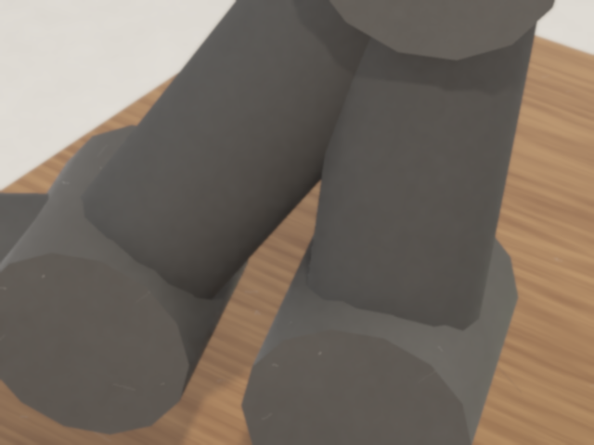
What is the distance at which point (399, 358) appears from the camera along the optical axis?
912 millimetres

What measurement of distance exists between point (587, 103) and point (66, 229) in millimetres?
577

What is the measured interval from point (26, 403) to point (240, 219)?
15.4 centimetres

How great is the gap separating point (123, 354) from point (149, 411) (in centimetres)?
3.3

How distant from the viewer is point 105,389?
100.0 centimetres

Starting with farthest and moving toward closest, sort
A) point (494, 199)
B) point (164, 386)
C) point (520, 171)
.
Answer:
point (520, 171)
point (164, 386)
point (494, 199)

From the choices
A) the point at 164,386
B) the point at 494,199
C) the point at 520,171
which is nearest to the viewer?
the point at 494,199

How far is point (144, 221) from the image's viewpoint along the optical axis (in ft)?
3.13

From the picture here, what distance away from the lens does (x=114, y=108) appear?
9.840ft

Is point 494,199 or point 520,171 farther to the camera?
point 520,171

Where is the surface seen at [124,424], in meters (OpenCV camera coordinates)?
(-0.080, 0.093, 1.008)

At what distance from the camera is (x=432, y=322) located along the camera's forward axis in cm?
92.7

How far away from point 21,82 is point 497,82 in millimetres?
2246

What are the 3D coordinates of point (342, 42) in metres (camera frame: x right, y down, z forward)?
(0.018, -0.071, 0.860)

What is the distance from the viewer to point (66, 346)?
3.252 feet

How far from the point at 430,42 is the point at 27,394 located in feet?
0.98

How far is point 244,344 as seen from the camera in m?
1.25

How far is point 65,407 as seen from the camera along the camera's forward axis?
3.322 feet

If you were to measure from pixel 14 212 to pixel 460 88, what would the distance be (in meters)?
0.26

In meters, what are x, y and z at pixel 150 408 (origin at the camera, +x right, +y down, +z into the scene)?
(-0.067, 0.085, 0.999)

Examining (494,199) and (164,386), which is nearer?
(494,199)

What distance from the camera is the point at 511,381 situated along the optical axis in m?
1.22
